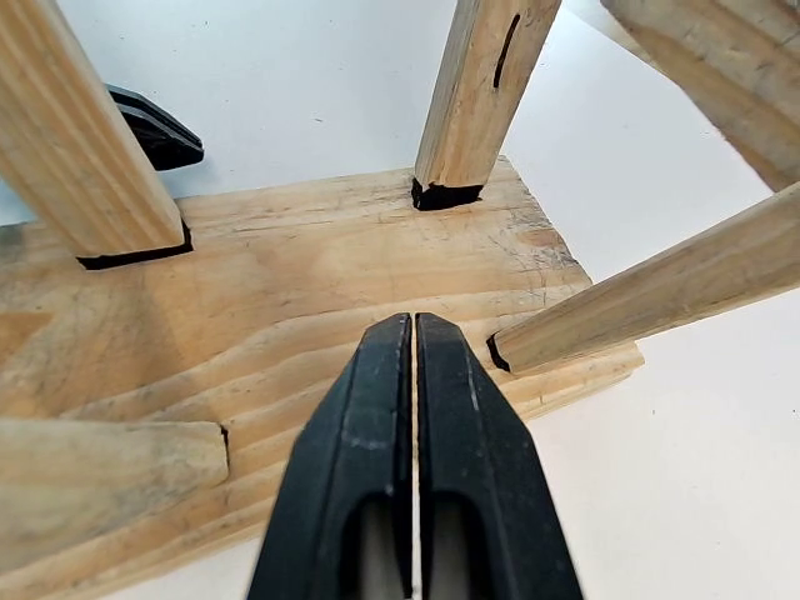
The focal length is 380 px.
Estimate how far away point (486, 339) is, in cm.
15.4
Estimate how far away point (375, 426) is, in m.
0.061
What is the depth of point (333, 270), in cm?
16.4
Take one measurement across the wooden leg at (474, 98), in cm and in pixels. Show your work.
Real span ≈ 3.6 cm
Endpoints: (436, 85), (513, 113)
Span in pixels = sqrt((513 - 436)^2 + (113 - 85)^2) = 82 px
